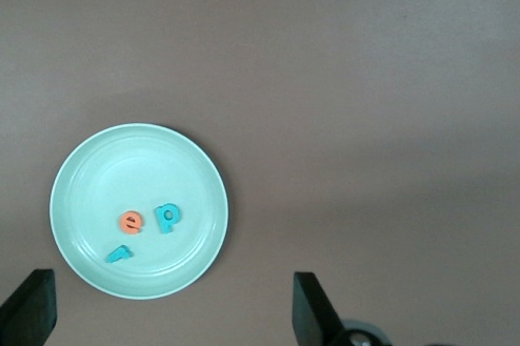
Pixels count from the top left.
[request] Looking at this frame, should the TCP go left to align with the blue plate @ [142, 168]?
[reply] yes
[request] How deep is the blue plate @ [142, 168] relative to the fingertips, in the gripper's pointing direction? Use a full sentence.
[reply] Along where the gripper points, the separation between its tips and the blue plate @ [142, 168] is 306 mm.
